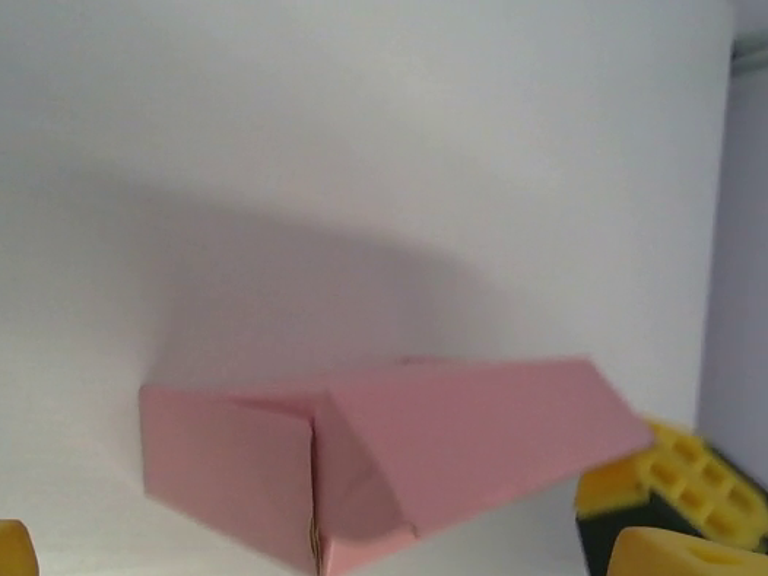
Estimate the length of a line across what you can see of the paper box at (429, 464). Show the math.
Actual size ≈ 18.0 cm
Opposite edges: (147, 492), (650, 443)
Size in the image = √((650 - 147)² + (492 - 443)²) = 505 px
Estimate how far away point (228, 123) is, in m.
0.227
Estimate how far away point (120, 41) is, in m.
0.197
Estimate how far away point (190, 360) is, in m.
0.218
